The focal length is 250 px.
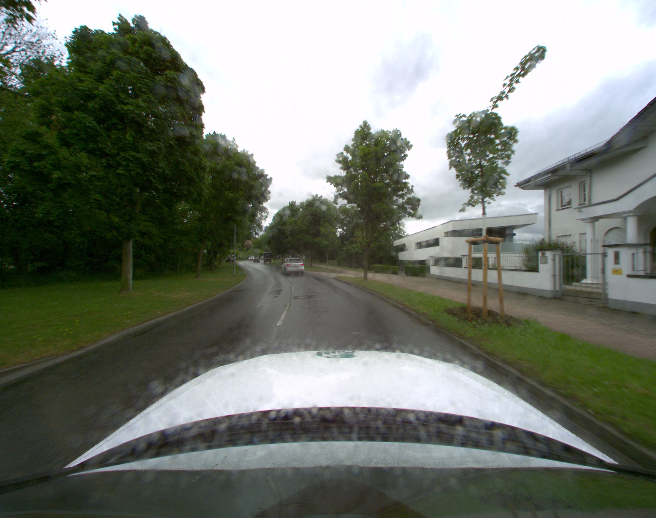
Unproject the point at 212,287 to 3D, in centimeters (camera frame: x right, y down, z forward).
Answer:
(-618, 151, 1266)

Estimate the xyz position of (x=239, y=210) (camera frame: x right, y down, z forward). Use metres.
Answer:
(-7.00, -3.49, 18.39)

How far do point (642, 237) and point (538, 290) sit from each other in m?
5.44

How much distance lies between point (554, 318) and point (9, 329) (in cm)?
1175

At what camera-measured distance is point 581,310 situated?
6.65m

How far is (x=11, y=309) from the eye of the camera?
6.44m

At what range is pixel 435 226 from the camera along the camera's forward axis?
33160 millimetres

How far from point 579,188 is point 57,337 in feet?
72.1

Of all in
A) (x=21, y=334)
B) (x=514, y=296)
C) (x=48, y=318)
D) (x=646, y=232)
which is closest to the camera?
(x=21, y=334)

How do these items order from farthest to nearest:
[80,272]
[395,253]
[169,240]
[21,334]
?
1. [395,253]
2. [169,240]
3. [80,272]
4. [21,334]

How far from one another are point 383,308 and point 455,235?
82.2 ft

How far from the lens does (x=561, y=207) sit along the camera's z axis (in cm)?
1510

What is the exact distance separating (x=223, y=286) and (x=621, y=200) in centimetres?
1748

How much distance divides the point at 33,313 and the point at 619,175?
2156 centimetres

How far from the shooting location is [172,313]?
7151 mm

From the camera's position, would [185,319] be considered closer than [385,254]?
Yes

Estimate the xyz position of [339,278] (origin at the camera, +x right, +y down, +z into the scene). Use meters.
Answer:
(0.45, 1.47, 17.44)

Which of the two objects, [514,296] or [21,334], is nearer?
[21,334]

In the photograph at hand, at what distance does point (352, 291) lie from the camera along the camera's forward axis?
1145 centimetres

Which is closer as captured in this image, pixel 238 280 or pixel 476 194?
pixel 476 194

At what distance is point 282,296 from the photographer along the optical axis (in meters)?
10.2

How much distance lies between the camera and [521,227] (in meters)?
34.3

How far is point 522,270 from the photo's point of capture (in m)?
10.3
